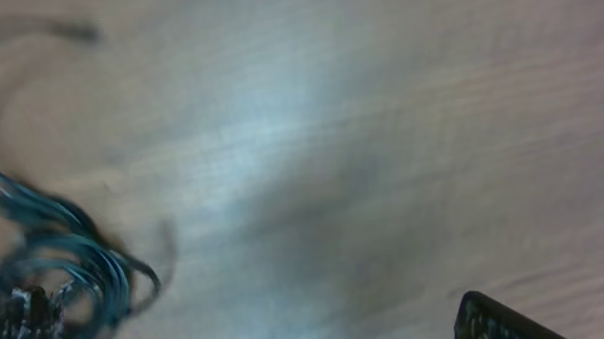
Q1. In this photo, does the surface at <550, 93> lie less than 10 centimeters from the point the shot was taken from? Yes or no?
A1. No

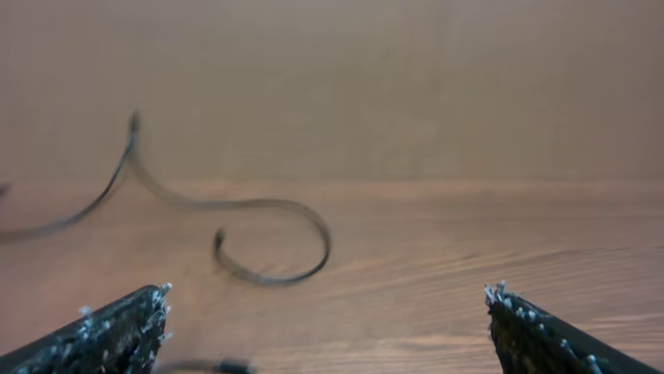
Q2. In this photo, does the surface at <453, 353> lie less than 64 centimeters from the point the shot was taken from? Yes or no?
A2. Yes

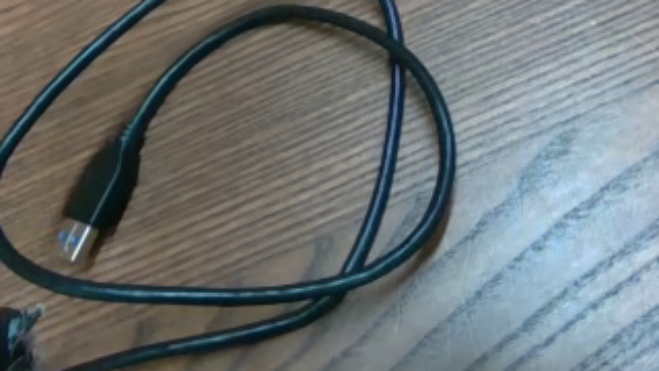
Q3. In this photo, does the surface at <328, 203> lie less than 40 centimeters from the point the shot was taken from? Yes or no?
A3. Yes

